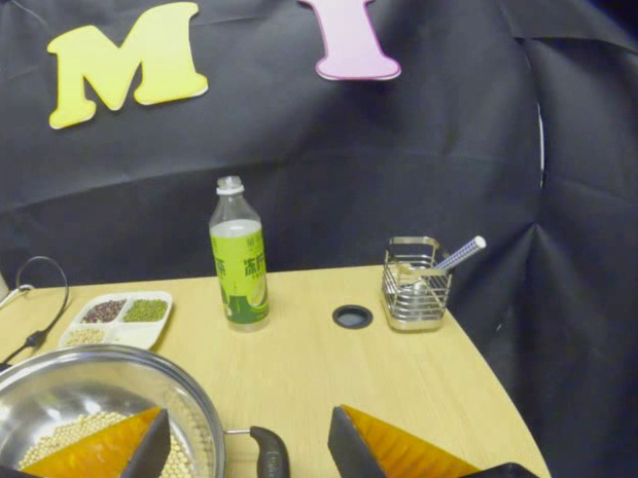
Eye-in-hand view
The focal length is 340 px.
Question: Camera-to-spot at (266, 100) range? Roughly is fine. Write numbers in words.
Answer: Fifty-nine centimetres

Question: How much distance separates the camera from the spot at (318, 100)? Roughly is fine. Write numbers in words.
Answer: Sixty centimetres

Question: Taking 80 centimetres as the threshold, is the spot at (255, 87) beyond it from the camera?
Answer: No

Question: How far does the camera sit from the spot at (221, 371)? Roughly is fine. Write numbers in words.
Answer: Thirty-four centimetres

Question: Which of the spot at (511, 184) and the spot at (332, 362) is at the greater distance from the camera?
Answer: The spot at (511, 184)

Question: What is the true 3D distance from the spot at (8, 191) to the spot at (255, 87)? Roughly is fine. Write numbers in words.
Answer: Sixty-one centimetres

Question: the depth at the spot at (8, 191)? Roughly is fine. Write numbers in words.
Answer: Fifty centimetres

